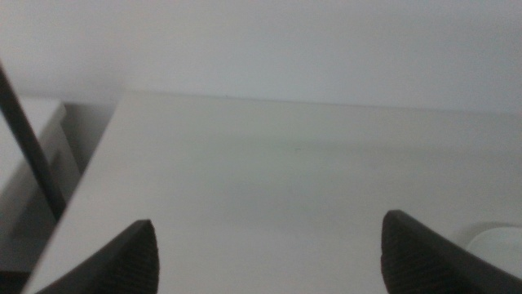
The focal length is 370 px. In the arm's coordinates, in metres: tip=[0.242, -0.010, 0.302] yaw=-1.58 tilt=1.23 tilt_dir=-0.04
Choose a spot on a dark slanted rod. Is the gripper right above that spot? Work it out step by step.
Dark slanted rod: at (29, 140)
Spot straight below the gripper: below the image
Error right in the image ≈ -0.237 m
Error up in the image ≈ 0.237 m
Image right, in the arm's axes = (cos(yaw), sin(yaw)) = (cos(-1.58), sin(-1.58)) = (-0.009, -1.000)
Image up, in the arm's axes = (-sin(yaw), cos(yaw)) = (1.000, -0.009)
Move = error right * image right + error up * image up = -0.237 * (-0.009, -1.000) + 0.237 * (1.000, -0.009) = (0.239, 0.235) m
New position = tip + move = (0.242, -0.010) + (0.239, 0.235) = (0.481, 0.225) m
Distance to move = sqrt(0.239^2 + 0.235^2) = 0.335 m
Lined up (within 0.02 m)? 0.335 >= 0.02, so no
